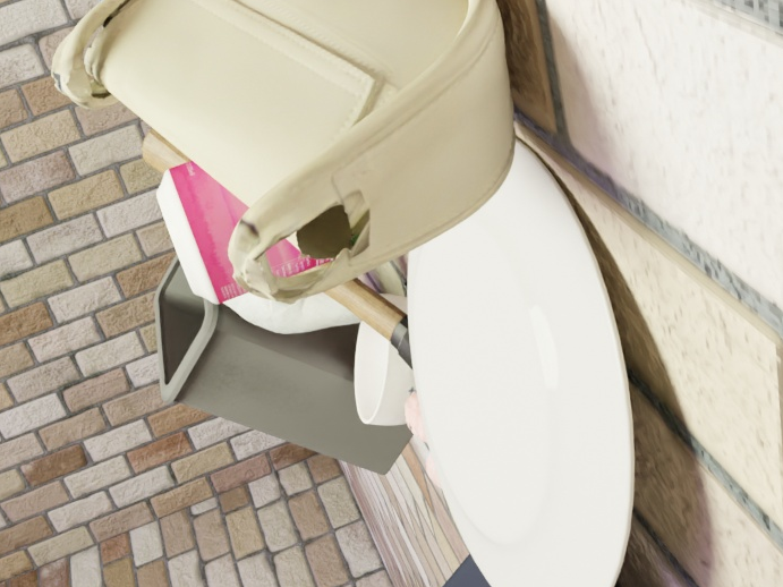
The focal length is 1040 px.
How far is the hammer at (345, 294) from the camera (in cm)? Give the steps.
Edge pixels: (146, 136), (410, 342)
Actual span across the line of sight ≈ 23.8 cm
Span in pixels = √((410 - 146)² + (342 - 136)²) = 335 px
Depth = focal length × actual span / span in pixels = 1040 × 23.8 / 335 = 73.9 cm
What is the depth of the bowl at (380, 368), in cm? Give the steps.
Edge pixels: (384, 294), (383, 426)
Actual span across the line of sight ≈ 10.5 cm
Span in pixels = √((384 - 383)² + (426 - 294)²) = 132 px
Depth = focal length × actual span / span in pixels = 1040 × 10.5 / 132 = 82.7 cm
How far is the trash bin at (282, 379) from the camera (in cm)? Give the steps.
Edge pixels: (157, 337), (408, 430)
Actual span across the line of sight ≈ 24.8 cm
Span in pixels = √((408 - 157)² + (430 - 337)²) = 268 px
Depth = focal length × actual span / span in pixels = 1040 × 24.8 / 268 = 96.2 cm
